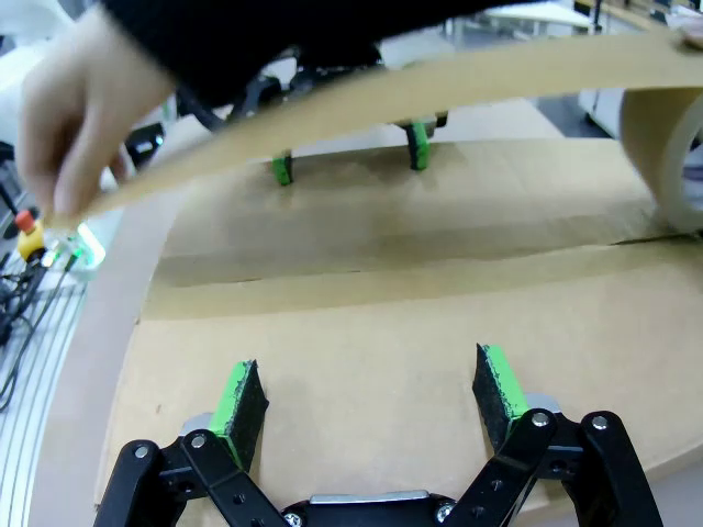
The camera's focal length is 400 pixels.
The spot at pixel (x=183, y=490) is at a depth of 0.09 m.
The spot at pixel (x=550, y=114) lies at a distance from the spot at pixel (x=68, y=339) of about 2.78 m.
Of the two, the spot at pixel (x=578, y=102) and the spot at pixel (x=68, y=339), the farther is the spot at pixel (x=578, y=102).
